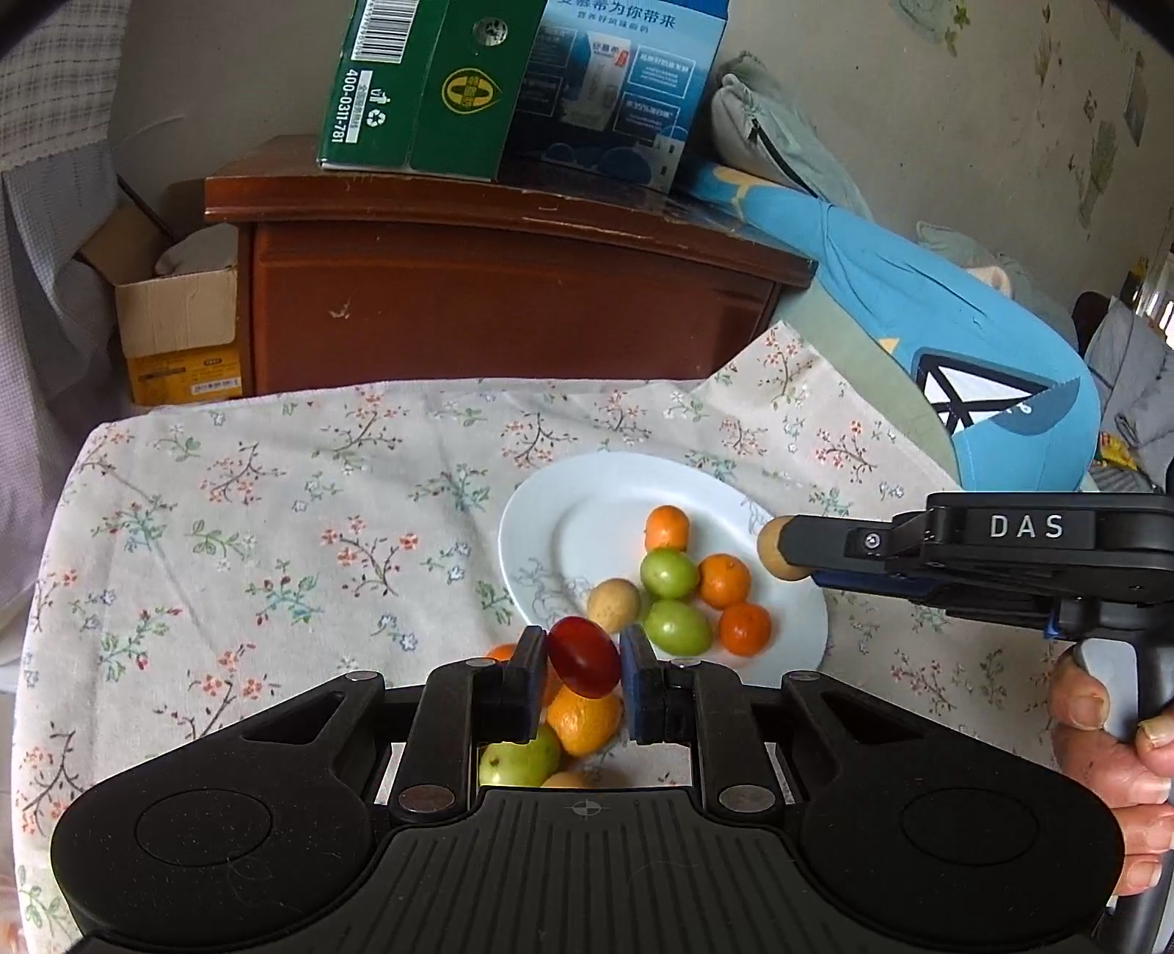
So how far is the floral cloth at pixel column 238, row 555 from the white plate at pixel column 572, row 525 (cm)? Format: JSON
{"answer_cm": 19.5}
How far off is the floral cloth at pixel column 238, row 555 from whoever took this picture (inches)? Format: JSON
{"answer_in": 9.8}
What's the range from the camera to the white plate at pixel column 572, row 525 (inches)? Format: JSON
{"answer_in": 13.0}
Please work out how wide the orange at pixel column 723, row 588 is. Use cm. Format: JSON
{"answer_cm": 2.9}
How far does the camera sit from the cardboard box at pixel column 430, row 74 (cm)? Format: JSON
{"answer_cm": 23.5}
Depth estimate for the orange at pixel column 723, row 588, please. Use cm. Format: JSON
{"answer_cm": 29.7}
